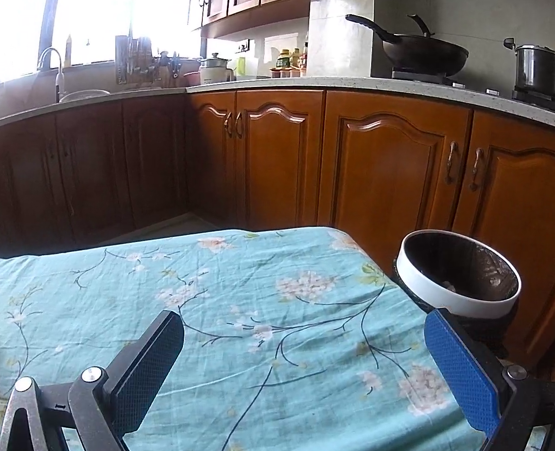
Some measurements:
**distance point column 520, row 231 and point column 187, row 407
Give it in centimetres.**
It's about 80.8 cm.

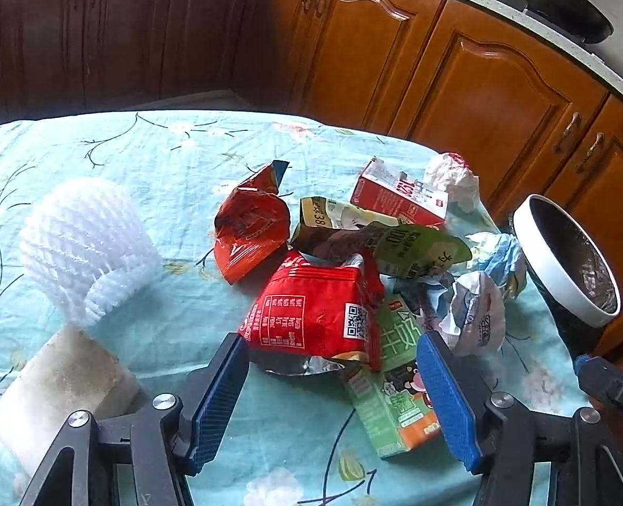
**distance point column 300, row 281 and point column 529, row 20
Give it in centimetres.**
It's about 77.4 cm.

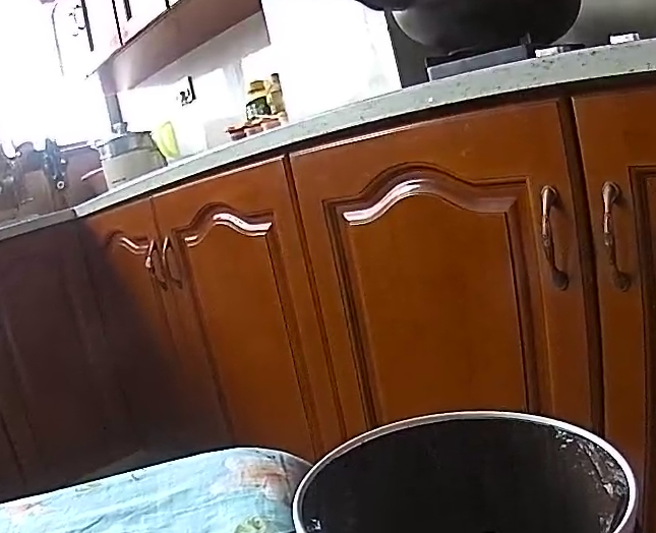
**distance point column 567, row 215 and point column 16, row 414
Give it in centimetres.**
It's about 136.5 cm.

